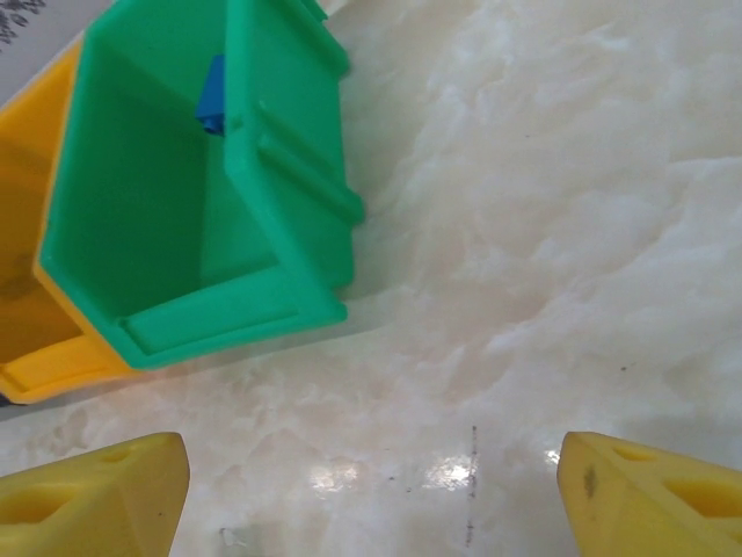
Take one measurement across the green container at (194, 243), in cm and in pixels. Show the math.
True size ≈ 13.3 cm
Opposite edges: (56, 183), (346, 183)
Size in the image = 346 - 56 = 290 px
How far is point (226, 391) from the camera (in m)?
0.229
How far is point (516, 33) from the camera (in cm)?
19.4
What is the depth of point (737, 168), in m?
0.138
